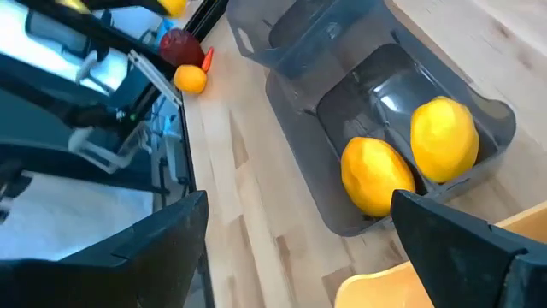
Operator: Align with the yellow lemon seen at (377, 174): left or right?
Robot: right
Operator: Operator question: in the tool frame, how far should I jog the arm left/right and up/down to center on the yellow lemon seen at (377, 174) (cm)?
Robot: 6.9 centimeters to the right / 3.8 centimeters down
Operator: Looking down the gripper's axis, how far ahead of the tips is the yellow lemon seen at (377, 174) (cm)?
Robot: 11.0 centimeters
